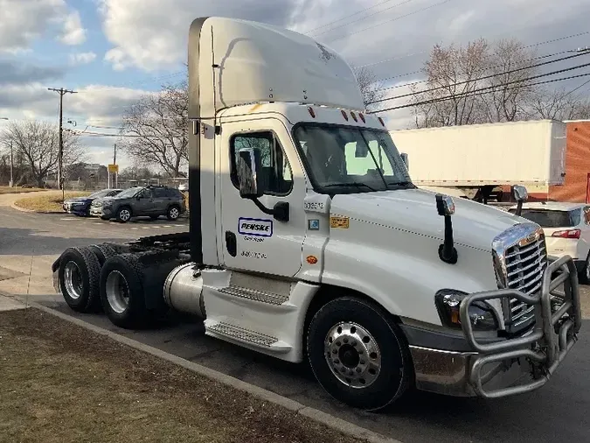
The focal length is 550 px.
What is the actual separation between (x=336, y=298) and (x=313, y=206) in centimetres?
84

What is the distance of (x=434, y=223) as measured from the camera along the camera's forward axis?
4.41 meters

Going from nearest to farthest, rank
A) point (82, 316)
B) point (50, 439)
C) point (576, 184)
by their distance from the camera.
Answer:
1. point (50, 439)
2. point (82, 316)
3. point (576, 184)

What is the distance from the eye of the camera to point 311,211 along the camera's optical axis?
4.92 meters

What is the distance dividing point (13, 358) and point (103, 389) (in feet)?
4.46

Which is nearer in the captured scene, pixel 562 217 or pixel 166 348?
pixel 166 348

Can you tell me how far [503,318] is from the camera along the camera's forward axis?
418cm

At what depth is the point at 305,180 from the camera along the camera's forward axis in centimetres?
497

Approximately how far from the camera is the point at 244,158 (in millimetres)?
4797

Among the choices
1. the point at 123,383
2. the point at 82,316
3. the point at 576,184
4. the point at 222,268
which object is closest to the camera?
the point at 123,383

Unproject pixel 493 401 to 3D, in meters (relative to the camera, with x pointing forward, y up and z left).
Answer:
(5.04, -1.64, -1.81)

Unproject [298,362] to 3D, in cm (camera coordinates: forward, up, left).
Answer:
(503, -128, -3)

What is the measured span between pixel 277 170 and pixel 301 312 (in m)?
1.32

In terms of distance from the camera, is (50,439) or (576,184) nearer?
(50,439)

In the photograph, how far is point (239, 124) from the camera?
5492 mm

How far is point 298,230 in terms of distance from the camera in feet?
16.5

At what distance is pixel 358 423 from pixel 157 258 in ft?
11.9

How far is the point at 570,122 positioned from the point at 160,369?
78.1 ft

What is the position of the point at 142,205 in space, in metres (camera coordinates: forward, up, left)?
(27.06, 0.79, 7.44)

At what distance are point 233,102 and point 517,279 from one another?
324cm

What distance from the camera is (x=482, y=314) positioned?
13.6ft

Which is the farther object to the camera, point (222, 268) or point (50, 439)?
point (222, 268)

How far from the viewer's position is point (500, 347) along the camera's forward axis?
393 centimetres
